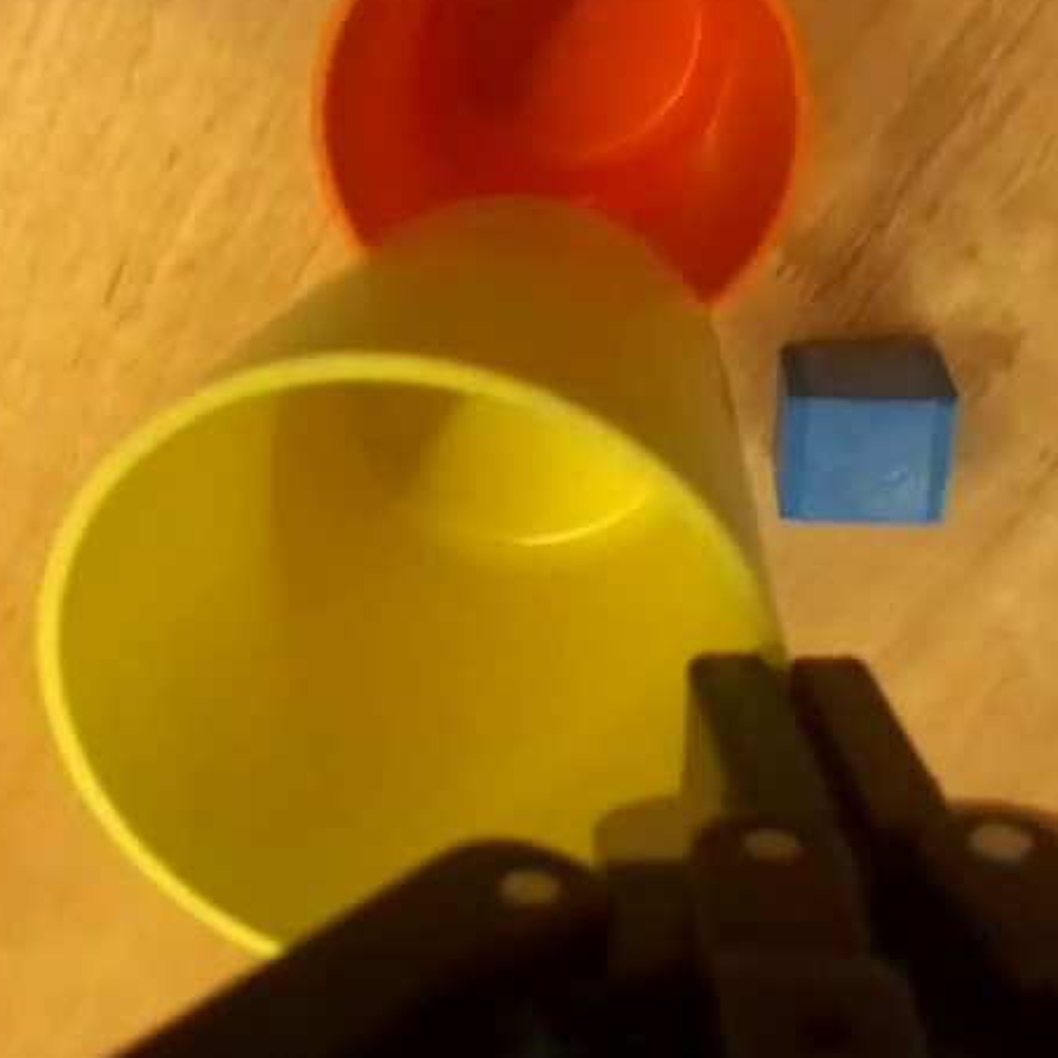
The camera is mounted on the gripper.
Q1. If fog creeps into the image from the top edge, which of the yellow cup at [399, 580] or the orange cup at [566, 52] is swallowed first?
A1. the orange cup

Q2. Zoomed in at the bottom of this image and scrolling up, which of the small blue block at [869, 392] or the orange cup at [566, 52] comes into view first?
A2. the small blue block

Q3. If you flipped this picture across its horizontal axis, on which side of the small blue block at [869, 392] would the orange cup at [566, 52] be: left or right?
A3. left

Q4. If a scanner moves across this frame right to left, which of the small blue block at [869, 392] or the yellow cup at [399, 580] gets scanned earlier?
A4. the small blue block

